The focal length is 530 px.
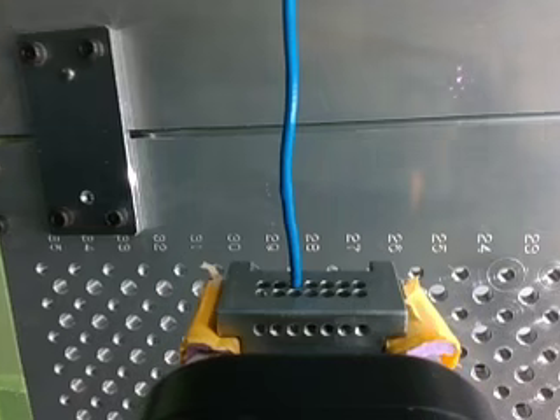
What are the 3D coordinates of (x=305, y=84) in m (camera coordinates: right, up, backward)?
(0.012, 0.056, -0.239)

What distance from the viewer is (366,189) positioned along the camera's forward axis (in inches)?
9.60

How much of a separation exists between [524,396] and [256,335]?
0.196 m

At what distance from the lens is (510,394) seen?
9.88 inches

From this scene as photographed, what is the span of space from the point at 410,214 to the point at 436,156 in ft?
0.095

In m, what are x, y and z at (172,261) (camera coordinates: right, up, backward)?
(-0.056, -0.027, -0.275)

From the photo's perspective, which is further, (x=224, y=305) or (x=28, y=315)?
(x=28, y=315)

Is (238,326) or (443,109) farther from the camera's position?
(443,109)

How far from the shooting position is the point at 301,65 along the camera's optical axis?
23.8cm

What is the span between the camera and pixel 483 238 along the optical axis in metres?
0.237

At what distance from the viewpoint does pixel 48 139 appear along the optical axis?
0.270m

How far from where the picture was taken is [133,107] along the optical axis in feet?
0.853

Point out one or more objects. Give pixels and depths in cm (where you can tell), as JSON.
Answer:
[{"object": "blue cable", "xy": [291, 158]}, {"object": "grey block", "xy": [310, 303], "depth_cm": 11.1}]

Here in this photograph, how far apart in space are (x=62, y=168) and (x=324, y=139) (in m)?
0.134

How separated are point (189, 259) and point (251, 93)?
0.090 m

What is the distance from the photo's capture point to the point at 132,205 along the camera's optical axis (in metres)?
0.267

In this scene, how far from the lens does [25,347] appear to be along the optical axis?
12.12 inches
